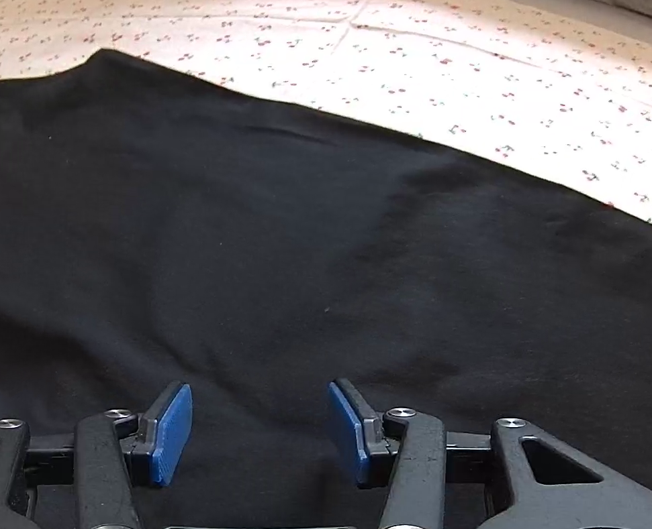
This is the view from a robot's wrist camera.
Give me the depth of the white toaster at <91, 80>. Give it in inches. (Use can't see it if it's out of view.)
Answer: can't see it
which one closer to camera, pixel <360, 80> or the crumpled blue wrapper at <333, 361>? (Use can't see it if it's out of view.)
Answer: can't see it
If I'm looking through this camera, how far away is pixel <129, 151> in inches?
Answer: I'd estimate 10.8 inches.
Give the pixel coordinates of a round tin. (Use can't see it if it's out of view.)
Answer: can't see it
